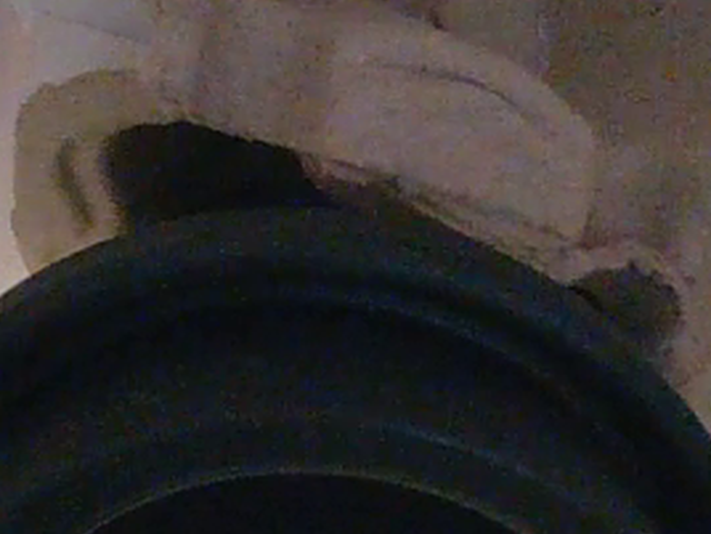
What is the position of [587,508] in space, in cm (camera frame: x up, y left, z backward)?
(-1.8, -1.7, -7.5)

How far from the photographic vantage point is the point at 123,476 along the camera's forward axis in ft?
0.23

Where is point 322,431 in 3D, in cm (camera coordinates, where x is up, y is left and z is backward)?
(-1.1, 0.2, -7.1)

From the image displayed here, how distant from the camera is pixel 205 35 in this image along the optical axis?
0.314 feet

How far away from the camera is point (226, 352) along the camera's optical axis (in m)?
0.08

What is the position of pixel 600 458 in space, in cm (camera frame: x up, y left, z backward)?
(-1.6, -2.0, -8.5)

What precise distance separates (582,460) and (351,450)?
0.02m

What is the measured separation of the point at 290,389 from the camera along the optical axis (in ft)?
0.24

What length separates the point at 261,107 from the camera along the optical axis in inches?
3.77

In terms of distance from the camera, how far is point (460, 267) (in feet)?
0.28

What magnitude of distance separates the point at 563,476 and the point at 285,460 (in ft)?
0.07

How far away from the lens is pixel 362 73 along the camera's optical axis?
9.5 centimetres

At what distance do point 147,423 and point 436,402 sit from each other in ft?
0.07

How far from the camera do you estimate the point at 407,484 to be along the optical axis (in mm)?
73

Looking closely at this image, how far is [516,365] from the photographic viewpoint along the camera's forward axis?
0.282 feet
